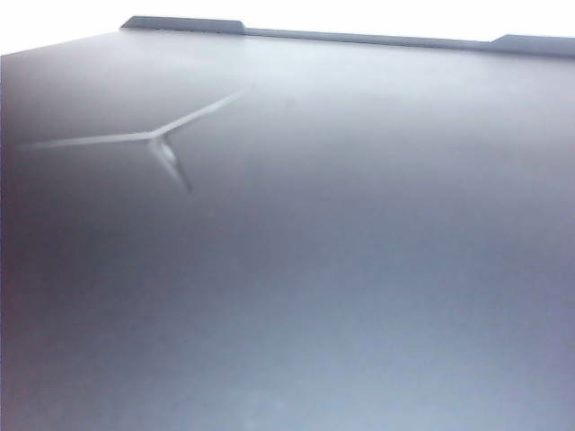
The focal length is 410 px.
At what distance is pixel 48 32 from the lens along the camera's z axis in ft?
1.225
